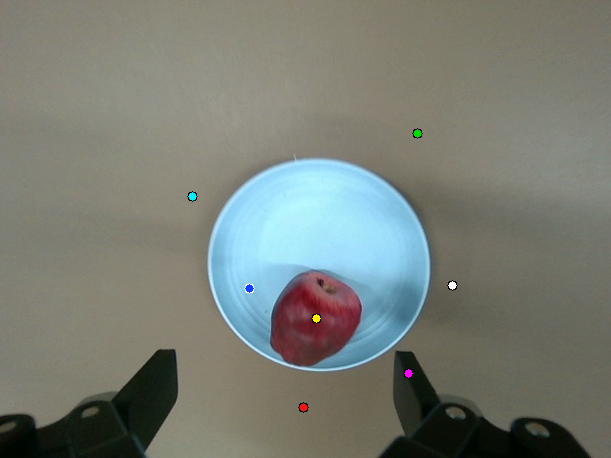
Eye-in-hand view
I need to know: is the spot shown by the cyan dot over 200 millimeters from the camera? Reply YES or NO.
YES.
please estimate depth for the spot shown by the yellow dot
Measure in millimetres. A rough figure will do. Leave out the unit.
310
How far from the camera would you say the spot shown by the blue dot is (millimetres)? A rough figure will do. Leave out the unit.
360
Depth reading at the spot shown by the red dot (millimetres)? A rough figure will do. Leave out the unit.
394
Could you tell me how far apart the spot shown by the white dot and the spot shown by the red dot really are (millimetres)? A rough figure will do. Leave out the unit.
203
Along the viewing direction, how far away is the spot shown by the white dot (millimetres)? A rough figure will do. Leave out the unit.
353
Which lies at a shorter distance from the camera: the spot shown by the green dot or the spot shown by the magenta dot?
spot shown by the magenta dot
